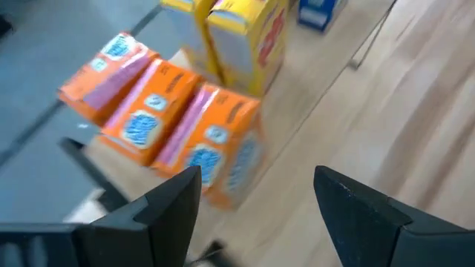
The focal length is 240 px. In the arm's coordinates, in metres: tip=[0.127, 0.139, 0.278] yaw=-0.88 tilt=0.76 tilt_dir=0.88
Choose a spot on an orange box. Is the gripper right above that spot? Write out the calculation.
Orange box: at (137, 130)
Spot straight below the gripper: (279, 218)
Error right in the image ≈ -0.077 m
Error up in the image ≈ 0.036 m
Image right, in the arm's axes = (cos(yaw), sin(yaw)) = (cos(-0.88), sin(-0.88)) = (0.637, -0.771)
Image up, in the arm's axes = (-sin(yaw), cos(yaw)) = (0.771, 0.637)
Move = error right × image right + error up × image up = -0.077 × (0.637, -0.771) + 0.036 × (0.771, 0.637) = (-0.021, 0.082) m
New position = tip + move = (0.127, 0.139) + (-0.021, 0.082) = (0.106, 0.221) m
Distance to move = √((-0.021)² + 0.082²) = 0.085 m
Lined up (within 0.02 m)? 0.085 ≥ 0.02, so no
